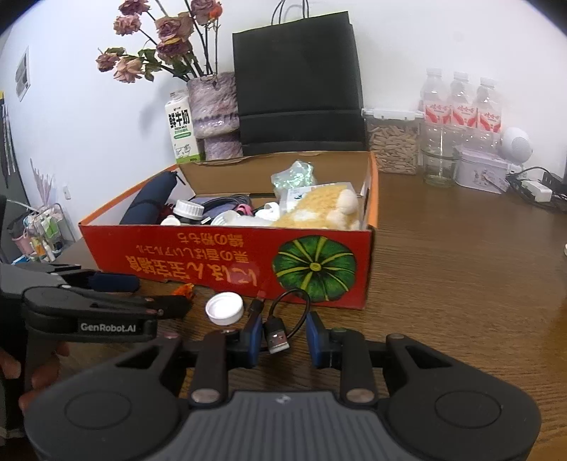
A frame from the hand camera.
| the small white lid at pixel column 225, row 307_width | 3.0cm |
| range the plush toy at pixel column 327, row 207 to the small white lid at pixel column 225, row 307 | 11.6cm |
